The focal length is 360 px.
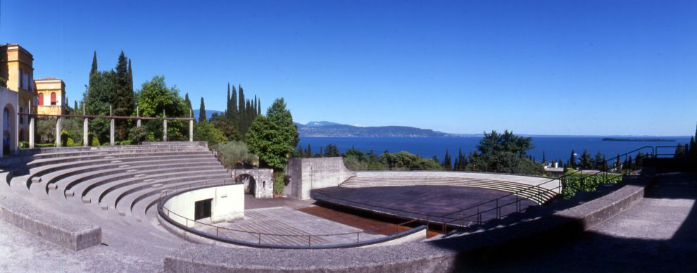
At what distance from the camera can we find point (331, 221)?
21500 millimetres

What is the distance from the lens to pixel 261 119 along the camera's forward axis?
3384 centimetres

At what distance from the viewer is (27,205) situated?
6.66 metres

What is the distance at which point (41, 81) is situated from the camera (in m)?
34.5

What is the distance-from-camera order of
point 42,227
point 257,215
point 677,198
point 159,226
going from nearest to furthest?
point 42,227 → point 677,198 → point 159,226 → point 257,215

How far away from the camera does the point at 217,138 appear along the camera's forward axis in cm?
4416

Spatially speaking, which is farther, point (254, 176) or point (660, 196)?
point (254, 176)

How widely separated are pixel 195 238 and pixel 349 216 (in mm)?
12489

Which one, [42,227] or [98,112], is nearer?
[42,227]

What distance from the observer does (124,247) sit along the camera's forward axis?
5.60 meters

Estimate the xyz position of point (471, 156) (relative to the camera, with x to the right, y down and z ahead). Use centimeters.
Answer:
(1923, 314, 5606)

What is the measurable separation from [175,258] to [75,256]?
2417 millimetres

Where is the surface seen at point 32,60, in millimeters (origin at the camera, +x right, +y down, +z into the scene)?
(-24341, -5875, 27547)

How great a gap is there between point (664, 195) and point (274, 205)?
22.5 metres

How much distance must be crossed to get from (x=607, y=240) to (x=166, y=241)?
27.5 feet

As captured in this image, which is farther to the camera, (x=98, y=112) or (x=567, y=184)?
(x=98, y=112)

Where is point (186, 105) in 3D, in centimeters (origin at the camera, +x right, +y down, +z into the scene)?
(-1623, -313, 3581)

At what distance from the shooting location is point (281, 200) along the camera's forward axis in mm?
28203

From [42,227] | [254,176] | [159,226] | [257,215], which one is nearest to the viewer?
[42,227]

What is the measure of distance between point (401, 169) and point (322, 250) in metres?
42.8

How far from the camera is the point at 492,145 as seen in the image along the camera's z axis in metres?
45.4

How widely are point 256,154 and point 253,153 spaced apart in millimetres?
2593

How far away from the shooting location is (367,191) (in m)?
26.8
